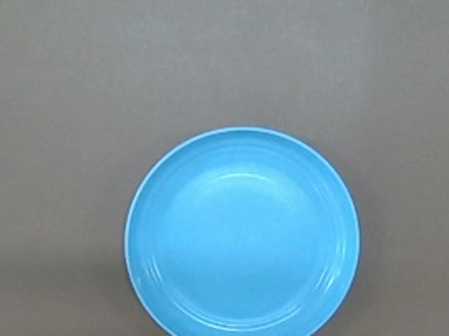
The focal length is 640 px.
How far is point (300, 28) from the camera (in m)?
0.538
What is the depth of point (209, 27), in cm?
53.6
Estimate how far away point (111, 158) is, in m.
0.552
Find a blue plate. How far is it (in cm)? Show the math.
Location: (242, 242)
Edge pixels: (125, 242), (360, 242)
Span in pixels = 360 − 125 = 235 px
Actual span ≈ 19.9 cm
Depth = focal length × actual span / span in pixels = 640 × 19.9 / 235 = 54.2 cm
